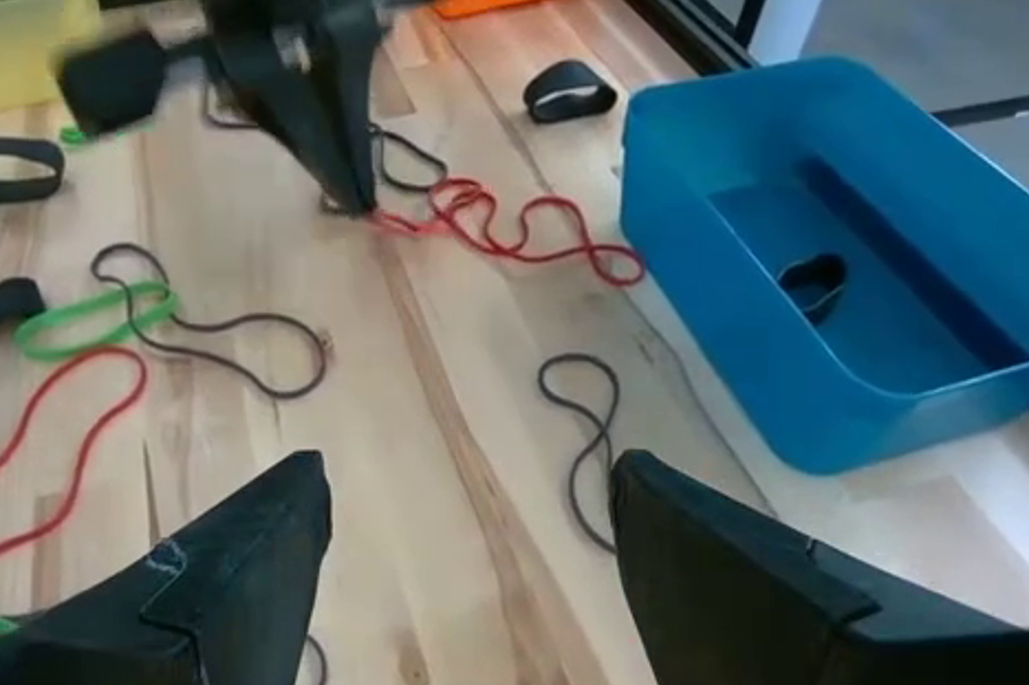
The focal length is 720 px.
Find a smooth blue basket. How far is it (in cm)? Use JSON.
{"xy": [792, 164], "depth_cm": 38.2}
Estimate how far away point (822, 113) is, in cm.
36.0
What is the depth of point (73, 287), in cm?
35.3
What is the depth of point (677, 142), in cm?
35.6
